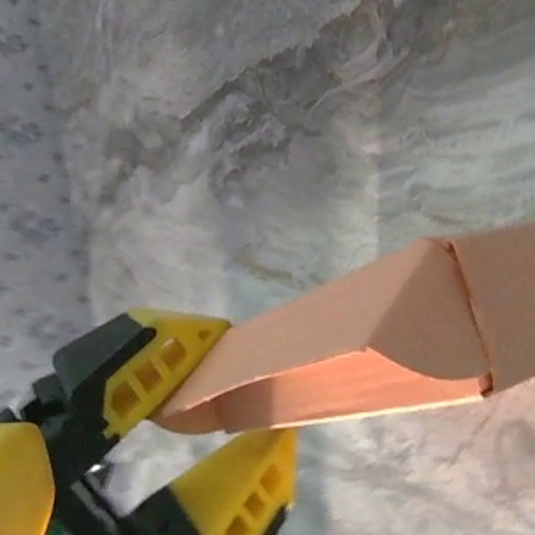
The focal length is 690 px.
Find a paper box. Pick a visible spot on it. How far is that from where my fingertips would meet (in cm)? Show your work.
Where the fingertips would meet: pixel (362, 454), depth ≈ 9.3 cm
Paper box: pixel (444, 321), depth ≈ 16.7 cm
Ahead = object depth − fingertip depth = 16.7 − 9.3 = 7.4 cm
Right of the fingertips ≈ 2.1 cm
Down from the fingertips ≈ -0.5 cm
Total distance = √(ahead² + right² + down²) = √(7.4² + 2.1² + (-0.5)²) = 7.7 cm
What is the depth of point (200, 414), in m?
0.266
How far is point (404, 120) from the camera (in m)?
0.331
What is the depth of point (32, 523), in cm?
9.0
